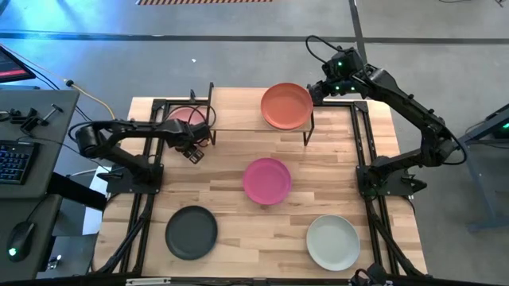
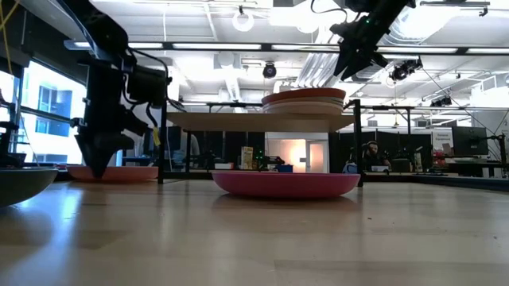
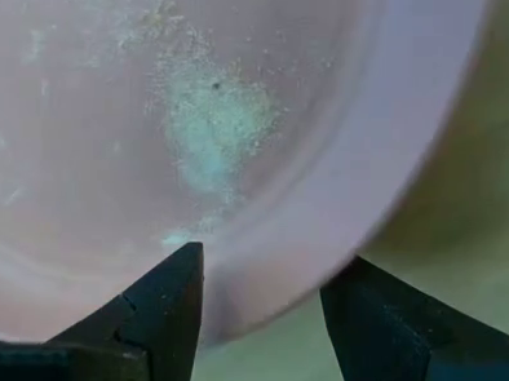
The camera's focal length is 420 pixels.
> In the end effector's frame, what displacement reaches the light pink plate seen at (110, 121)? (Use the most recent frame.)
Left 45 mm / up 32 mm / forward 25 mm
